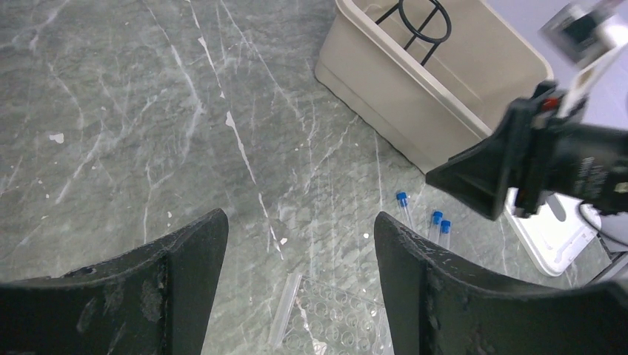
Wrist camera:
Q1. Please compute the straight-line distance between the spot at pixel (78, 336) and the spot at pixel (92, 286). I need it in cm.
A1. 0.9 centimeters

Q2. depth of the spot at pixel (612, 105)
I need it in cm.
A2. 58.3 centimeters

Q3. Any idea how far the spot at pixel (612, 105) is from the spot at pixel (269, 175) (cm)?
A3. 64.8 centimeters

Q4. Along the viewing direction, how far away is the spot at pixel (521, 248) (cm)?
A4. 51.8 centimeters

